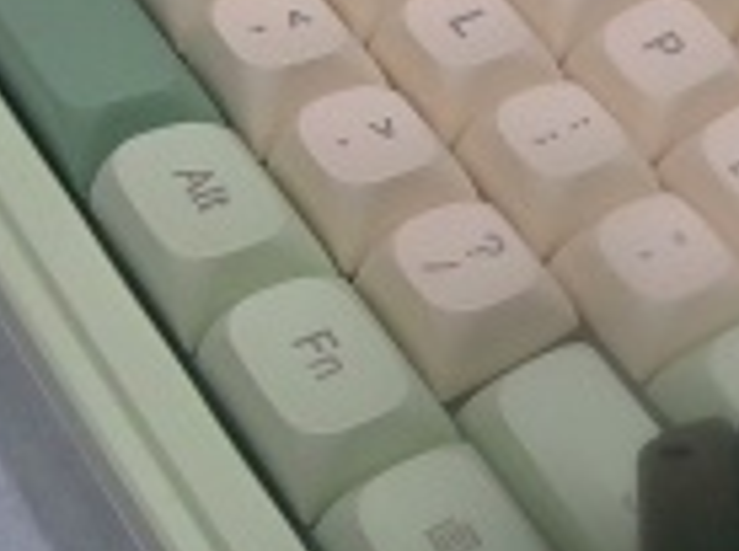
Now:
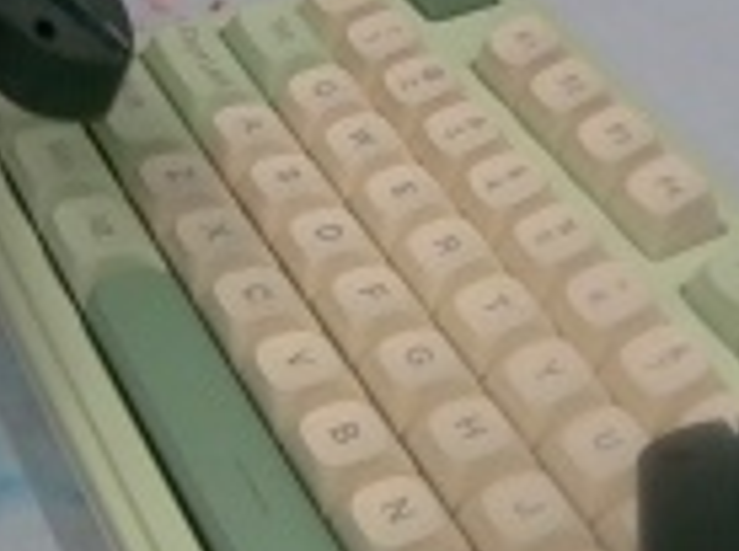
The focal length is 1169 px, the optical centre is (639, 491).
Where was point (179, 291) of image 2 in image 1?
out of view
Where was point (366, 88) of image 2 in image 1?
out of view
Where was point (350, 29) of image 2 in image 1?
out of view
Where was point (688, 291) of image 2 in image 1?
out of view
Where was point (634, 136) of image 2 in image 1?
out of view
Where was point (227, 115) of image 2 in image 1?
out of view
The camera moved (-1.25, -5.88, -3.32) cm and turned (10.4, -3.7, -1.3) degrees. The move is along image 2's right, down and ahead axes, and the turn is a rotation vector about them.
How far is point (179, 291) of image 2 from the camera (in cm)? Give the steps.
Same point in image 1: out of view, so can't triangulate
Estimated depth ≈ 22.0 cm
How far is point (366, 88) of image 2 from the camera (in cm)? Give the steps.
Same point in image 1: out of view, so can't triangulate
Estimated depth ≈ 26.2 cm
